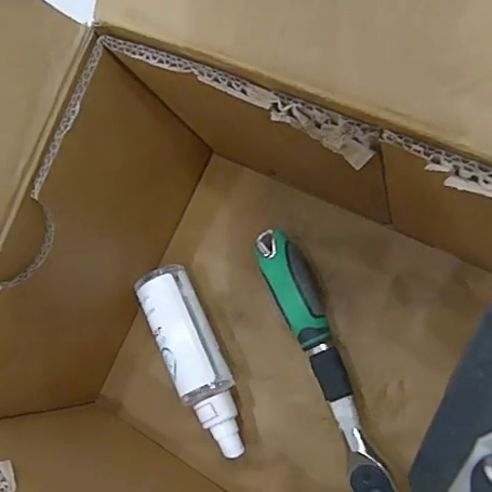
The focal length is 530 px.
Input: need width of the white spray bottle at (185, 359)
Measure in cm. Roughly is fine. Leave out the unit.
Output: 4
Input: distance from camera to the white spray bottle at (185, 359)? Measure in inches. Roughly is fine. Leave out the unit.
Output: 15
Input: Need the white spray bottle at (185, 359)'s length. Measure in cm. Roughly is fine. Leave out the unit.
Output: 15
